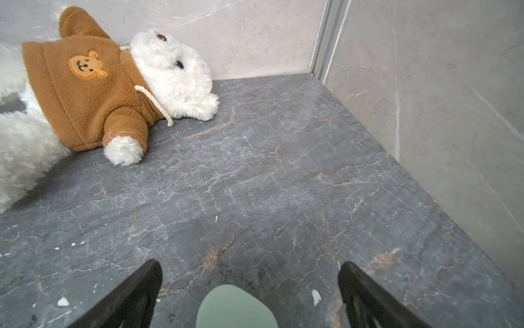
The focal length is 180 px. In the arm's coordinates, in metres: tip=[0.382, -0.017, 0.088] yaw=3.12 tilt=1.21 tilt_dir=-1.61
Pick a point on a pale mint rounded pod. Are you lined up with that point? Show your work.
Pale mint rounded pod: pixel (235, 308)
Spot straight below the gripper: (246, 292)
Offset right in the image ≈ -0.008 m
Offset up in the image ≈ -0.009 m
Image right, in the arm's axes = (cos(yaw), sin(yaw)) = (cos(3.12), sin(3.12)) = (-1.000, 0.022)
Image up, in the arm's axes = (-sin(yaw), cos(yaw)) = (-0.022, -1.000)
Move = offset right × image right + offset up × image up = -0.008 × (-1.000, 0.022) + (-0.009) × (-0.022, -1.000) = (0.008, 0.009) m
New position = tip + move = (0.382, -0.017) + (0.008, 0.009) = (0.390, -0.008) m
Length of the move = √(0.008² + 0.009²) = 0.012 m
Lined up (within 0.02 m)? 0.012 < 0.02, so yes
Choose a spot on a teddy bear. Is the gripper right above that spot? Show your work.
Teddy bear: pixel (85, 85)
Spot straight below the gripper: (246, 292)
Offset right in the image ≈ -0.187 m
Offset up in the image ≈ 0.178 m
Image right, in the arm's axes = (cos(yaw), sin(yaw)) = (cos(3.12), sin(3.12)) = (-1.000, 0.022)
Image up, in the arm's axes = (-sin(yaw), cos(yaw)) = (-0.022, -1.000)
Move = offset right × image right + offset up × image up = -0.187 × (-1.000, 0.022) + 0.178 × (-0.022, -1.000) = (0.183, -0.182) m
New position = tip + move = (0.382, -0.017) + (0.183, -0.182) = (0.565, -0.199) m
Length of the move = √(0.183² + (-0.182)²) = 0.258 m
Lined up (within 0.02 m)? 0.258 ≥ 0.02, so no
